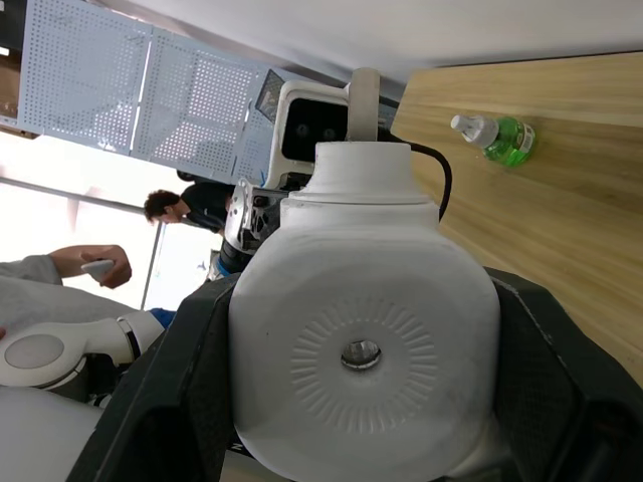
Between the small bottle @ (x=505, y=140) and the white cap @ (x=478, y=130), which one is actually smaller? The white cap.
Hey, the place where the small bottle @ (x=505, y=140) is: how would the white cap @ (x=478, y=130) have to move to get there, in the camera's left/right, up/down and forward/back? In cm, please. Right: 2.6 cm, down: 0.9 cm and forward: 0.1 cm.
